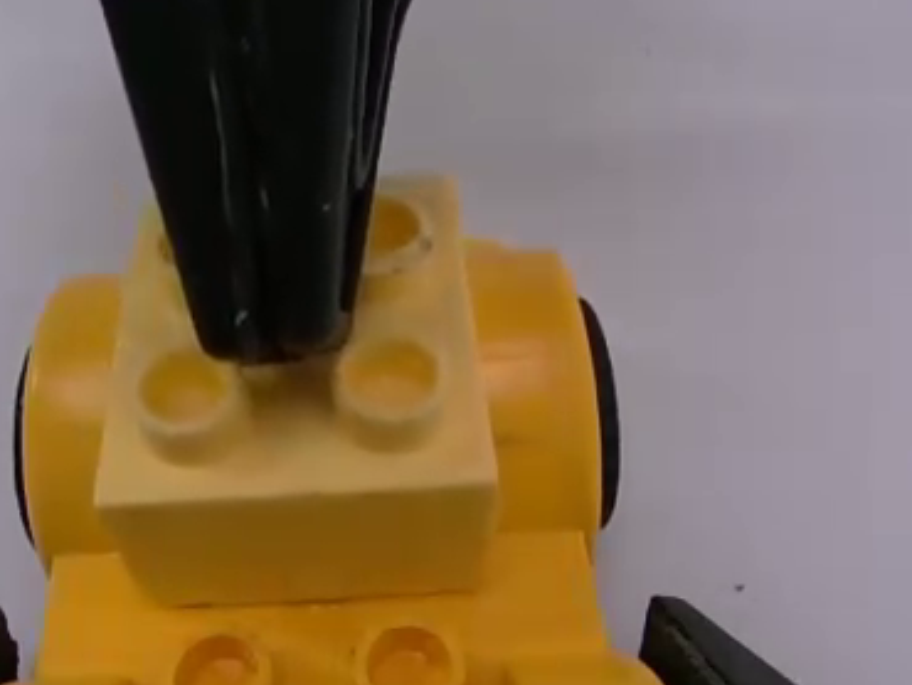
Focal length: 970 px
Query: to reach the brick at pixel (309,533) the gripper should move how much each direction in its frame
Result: That's 2 mm to the left, 19 mm up and 4 mm back.
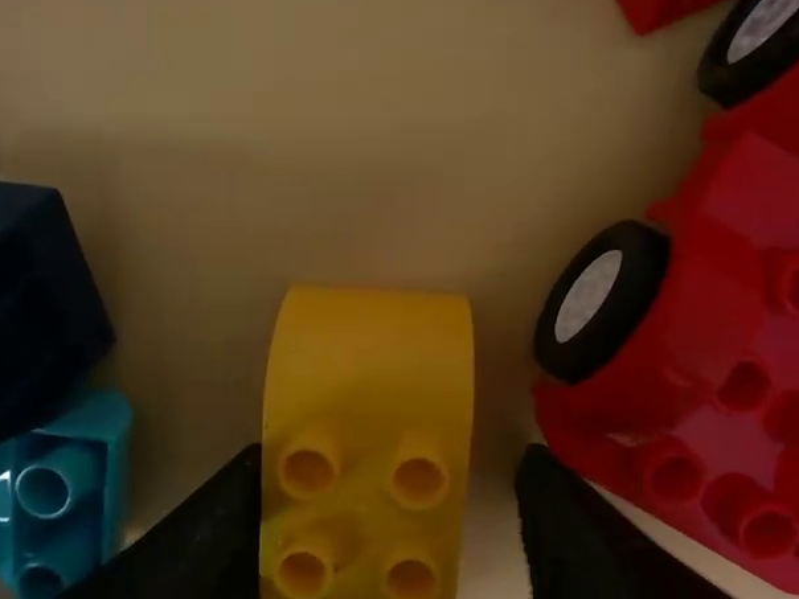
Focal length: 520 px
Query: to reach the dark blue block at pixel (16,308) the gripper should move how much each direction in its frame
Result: That's 55 mm to the left, 37 mm up and 4 mm back.
